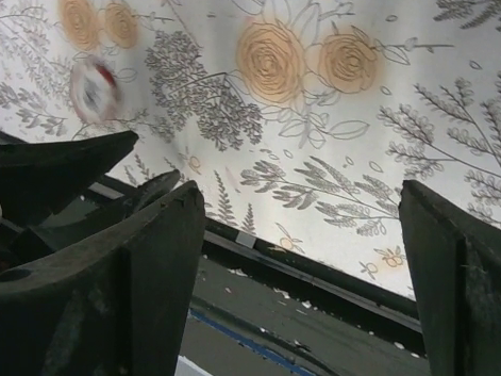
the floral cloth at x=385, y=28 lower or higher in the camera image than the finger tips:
higher
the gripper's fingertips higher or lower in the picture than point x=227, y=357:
higher
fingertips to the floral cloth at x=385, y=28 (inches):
3
